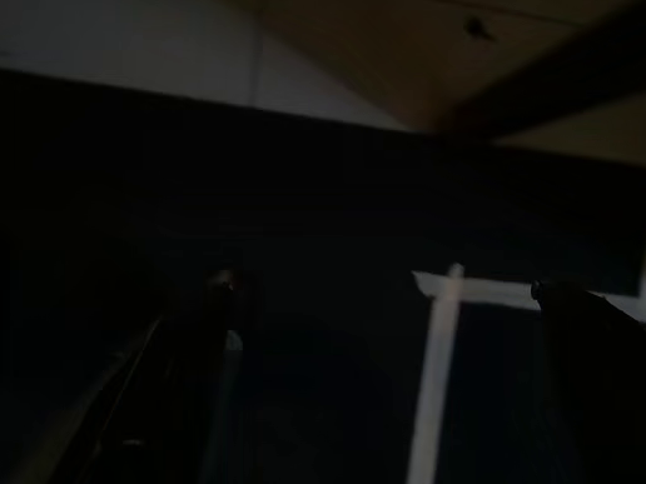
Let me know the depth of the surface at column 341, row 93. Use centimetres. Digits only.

66.7

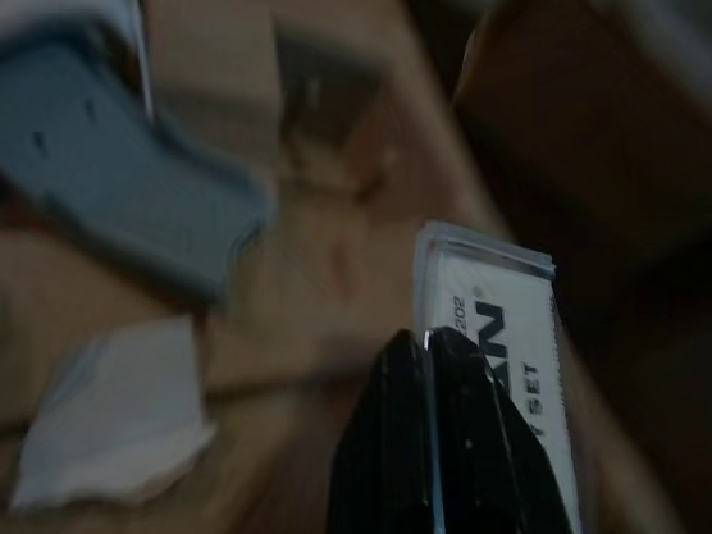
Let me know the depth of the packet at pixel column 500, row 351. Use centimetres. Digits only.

13.0

